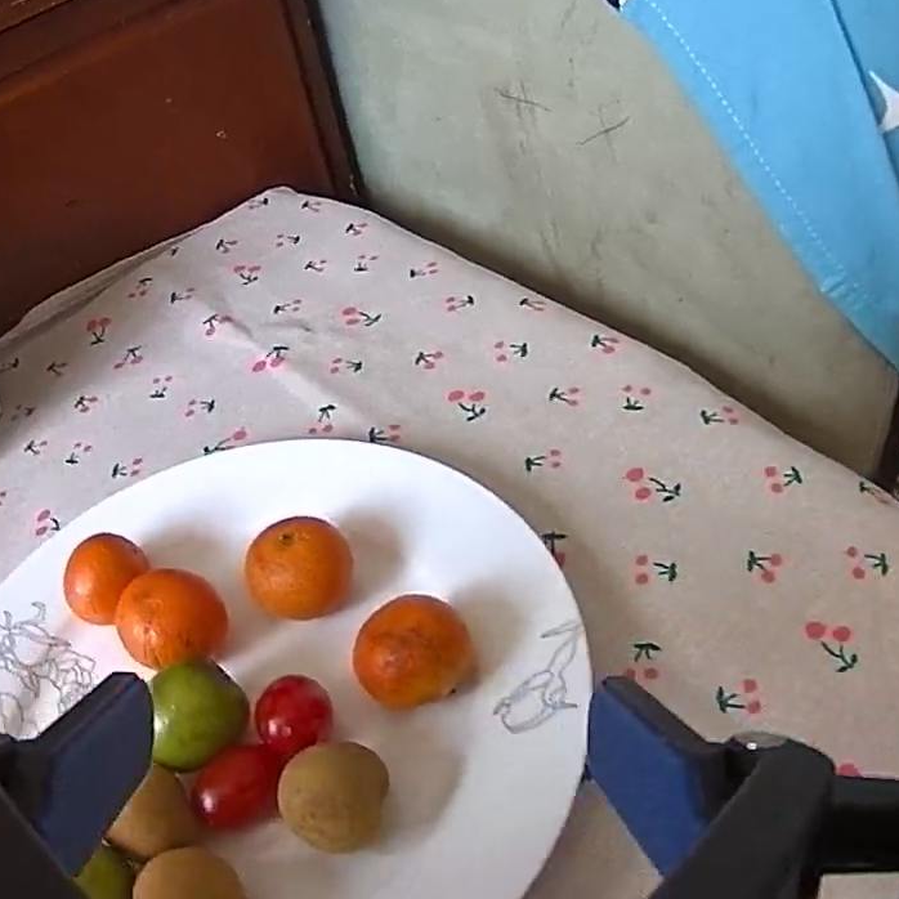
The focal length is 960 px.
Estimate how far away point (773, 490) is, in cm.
27.9
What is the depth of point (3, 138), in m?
0.41
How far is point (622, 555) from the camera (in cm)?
27.8
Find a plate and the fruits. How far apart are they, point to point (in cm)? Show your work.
Plate: pixel (484, 839), depth ≈ 21.7 cm
Fruits: pixel (414, 652), depth ≈ 23.9 cm
Gap in the image plane ≈ 4.6 cm
Depth gap = 23.9 - 21.7 = 2.2 cm
Total distance = sqrt(gap in the image plane^2 + depth gap^2) = sqrt(4.6^2 + 2.2^2) = 5.1 cm
